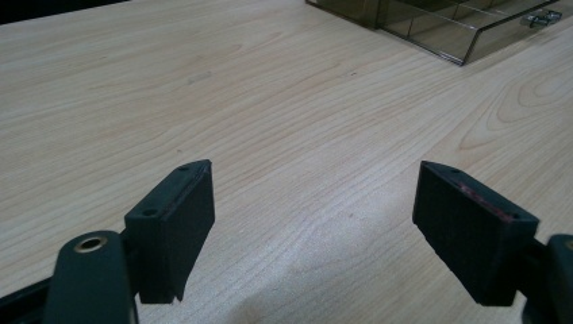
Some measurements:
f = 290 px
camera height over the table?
The camera is at 0.125 m.
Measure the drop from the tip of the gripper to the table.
The drop is 0.039 m.
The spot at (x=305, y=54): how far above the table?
Its height is 0.000 m.
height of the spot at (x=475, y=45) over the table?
Its height is 0.018 m.
